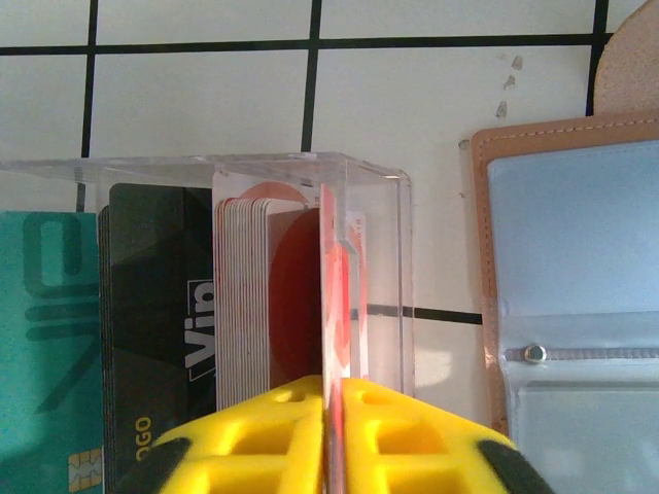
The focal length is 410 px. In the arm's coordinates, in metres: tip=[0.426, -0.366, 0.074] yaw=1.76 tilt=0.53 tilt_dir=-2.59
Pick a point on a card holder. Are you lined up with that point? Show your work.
Card holder: pixel (577, 268)
Where the gripper would land: (362, 348)
Error right in the picture ≈ 0.073 m
Error up in the picture ≈ 0.029 m
Picture right, in the arm's axes = (cos(yaw), sin(yaw)) = (cos(1.76), sin(1.76)) = (-0.188, 0.982)
Picture up, in the arm's axes = (-sin(yaw), cos(yaw)) = (-0.982, -0.188)
Move = error right × picture right + error up × picture up = 0.073 × (-0.188, 0.982) + 0.029 × (-0.982, -0.188) = (-0.042, 0.066) m
New position = tip + move = (0.426, -0.366) + (-0.042, 0.066) = (0.384, -0.300) m
Distance to move = √((-0.042)² + 0.066²) = 0.078 m
Lined up (within 0.02 m)? 0.078 ≥ 0.02, so no
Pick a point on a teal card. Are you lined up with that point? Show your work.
Teal card: pixel (41, 341)
Where the gripper would land: (362, 348)
Error right in the picture ≈ -0.082 m
Error up in the picture ≈ 0.009 m
Picture right, in the arm's axes = (cos(yaw), sin(yaw)) = (cos(1.76), sin(1.76)) = (-0.188, 0.982)
Picture up, in the arm's axes = (-sin(yaw), cos(yaw)) = (-0.982, -0.188)
Move = error right × picture right + error up × picture up = -0.082 × (-0.188, 0.982) + 0.009 × (-0.982, -0.188) = (0.007, -0.082) m
New position = tip + move = (0.426, -0.366) + (0.007, -0.082) = (0.433, -0.448) m
Distance to move = √(0.007² + (-0.082)²) = 0.082 m
Lined up (within 0.02 m)? 0.082 ≥ 0.02, so no
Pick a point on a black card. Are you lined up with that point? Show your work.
Black card: pixel (155, 310)
Where the gripper would land: (362, 348)
Error right in the picture ≈ -0.052 m
Error up in the picture ≈ 0.017 m
Picture right, in the arm's axes = (cos(yaw), sin(yaw)) = (cos(1.76), sin(1.76)) = (-0.188, 0.982)
Picture up, in the arm's axes = (-sin(yaw), cos(yaw)) = (-0.982, -0.188)
Move = error right × picture right + error up × picture up = -0.052 × (-0.188, 0.982) + 0.017 × (-0.982, -0.188) = (-0.007, -0.054) m
New position = tip + move = (0.426, -0.366) + (-0.007, -0.054) = (0.419, -0.420) m
Distance to move = √((-0.007)² + (-0.054)²) = 0.054 m
Lined up (within 0.02 m)? 0.054 ≥ 0.02, so no
